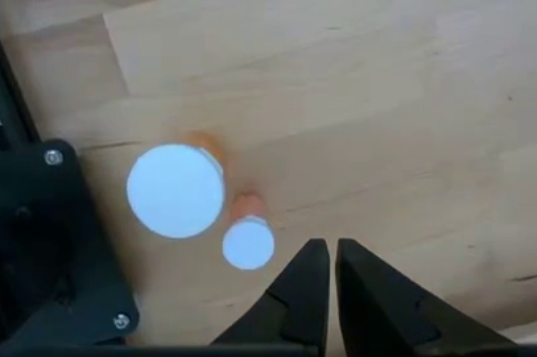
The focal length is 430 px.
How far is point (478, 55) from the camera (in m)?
0.264
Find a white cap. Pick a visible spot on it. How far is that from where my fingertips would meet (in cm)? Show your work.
Where the fingertips would meet: pixel (328, 261), depth: about 11.0 cm
White cap: pixel (174, 182), depth: about 20.0 cm
Forward = object depth - fingertip depth = 20.0 - 11.0 = 9.0 cm
Right of the fingertips: about -6.3 cm
Down from the fingertips: about -2.1 cm
Total distance = sqrt(forward^2 + right^2 + down^2) = sqrt(9.0^2 + (-6.3)^2 + (-2.1)^2) = 11.2 cm
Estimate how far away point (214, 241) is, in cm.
28.2
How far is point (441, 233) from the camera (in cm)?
29.5
